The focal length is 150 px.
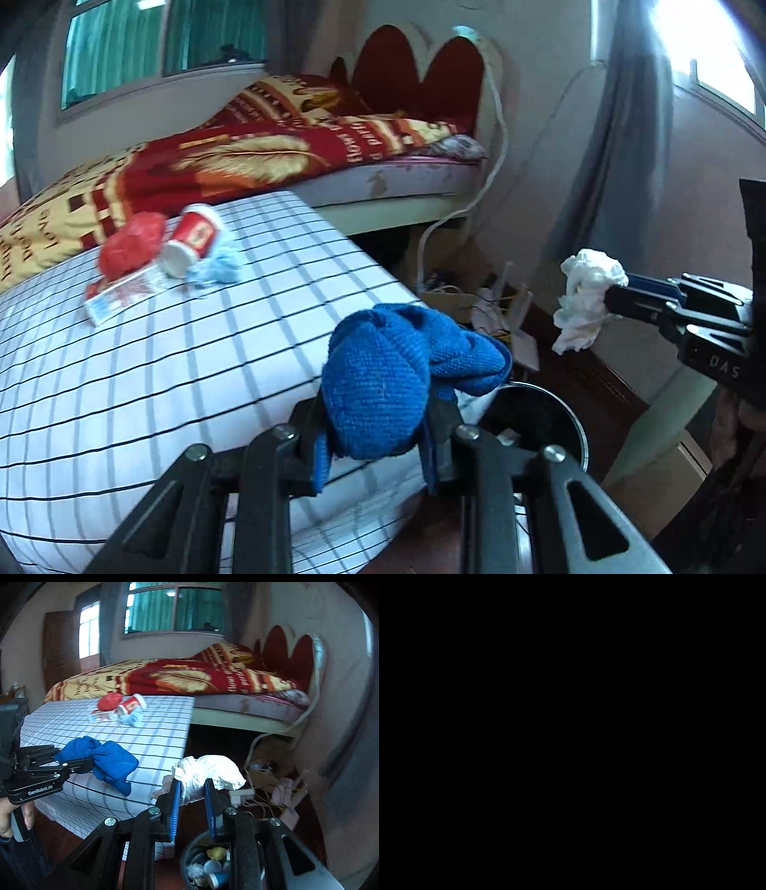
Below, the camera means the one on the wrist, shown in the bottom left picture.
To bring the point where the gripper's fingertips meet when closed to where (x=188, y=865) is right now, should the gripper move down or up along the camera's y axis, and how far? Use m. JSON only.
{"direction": "down", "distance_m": 0.388}

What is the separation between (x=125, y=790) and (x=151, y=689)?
1.914 ft

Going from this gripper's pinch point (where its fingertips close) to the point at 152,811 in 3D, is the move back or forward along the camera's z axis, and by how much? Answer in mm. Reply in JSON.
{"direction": "back", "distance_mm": 51}

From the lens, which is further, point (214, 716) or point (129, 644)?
point (129, 644)

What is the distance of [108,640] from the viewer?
1.56 metres

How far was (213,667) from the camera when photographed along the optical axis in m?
0.92

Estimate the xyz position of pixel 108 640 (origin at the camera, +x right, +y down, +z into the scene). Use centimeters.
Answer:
(-130.9, -166.2, 156.0)

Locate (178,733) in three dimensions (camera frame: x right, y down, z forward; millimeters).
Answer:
(-32, -32, 384)

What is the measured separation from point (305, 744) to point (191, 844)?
0.88 meters

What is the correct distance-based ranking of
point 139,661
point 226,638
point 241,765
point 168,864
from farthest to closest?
point 226,638
point 139,661
point 241,765
point 168,864

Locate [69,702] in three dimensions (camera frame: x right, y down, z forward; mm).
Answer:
(-726, -255, 619)

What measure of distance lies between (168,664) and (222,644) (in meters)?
0.87

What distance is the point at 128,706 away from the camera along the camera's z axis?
0.43 meters

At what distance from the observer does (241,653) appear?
1.18 m

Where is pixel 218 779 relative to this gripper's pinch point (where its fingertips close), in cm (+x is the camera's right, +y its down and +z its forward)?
(2.4, -0.5, 0.1)

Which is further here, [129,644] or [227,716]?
[129,644]

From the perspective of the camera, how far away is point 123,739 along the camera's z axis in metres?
0.35

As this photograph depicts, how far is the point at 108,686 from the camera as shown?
65.7cm

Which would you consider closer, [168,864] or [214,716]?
[168,864]

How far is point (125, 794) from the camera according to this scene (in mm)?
191

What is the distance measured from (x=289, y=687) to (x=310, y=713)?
246 mm

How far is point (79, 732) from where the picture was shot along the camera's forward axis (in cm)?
38.0

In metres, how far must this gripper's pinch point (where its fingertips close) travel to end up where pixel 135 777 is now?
0.17

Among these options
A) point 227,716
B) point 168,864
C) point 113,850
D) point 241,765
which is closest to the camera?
point 113,850

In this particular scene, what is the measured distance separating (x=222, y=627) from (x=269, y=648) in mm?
982

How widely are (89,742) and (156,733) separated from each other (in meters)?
0.22

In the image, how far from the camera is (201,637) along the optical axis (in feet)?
5.35
